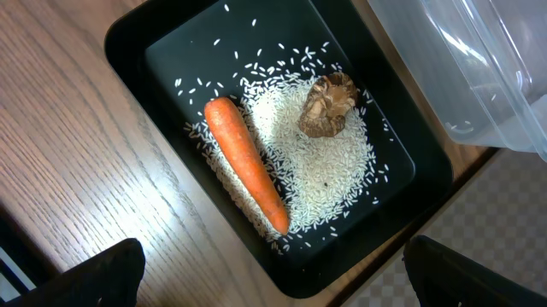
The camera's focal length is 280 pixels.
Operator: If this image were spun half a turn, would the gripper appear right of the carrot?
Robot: no
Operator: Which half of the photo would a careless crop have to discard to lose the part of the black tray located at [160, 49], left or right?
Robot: left
